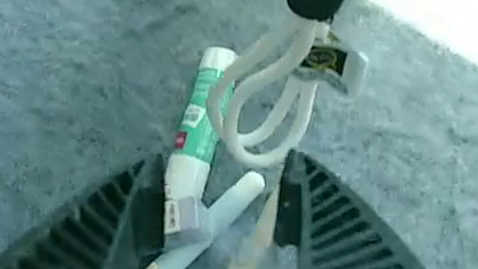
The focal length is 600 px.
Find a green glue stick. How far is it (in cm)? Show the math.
Pixel: (187, 172)
Edges: (182, 244), (210, 47)
Size in the image = sqrt((210 - 182)^2 + (244 - 47)^2) = 199 px
Real size: about 9.8 cm
Distance from the camera = focal length * real size / size in the image = 600 * 9.8 / 199 = 29.5 cm
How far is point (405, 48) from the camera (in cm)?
31.4
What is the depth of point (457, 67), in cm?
30.6
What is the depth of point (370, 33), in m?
0.320
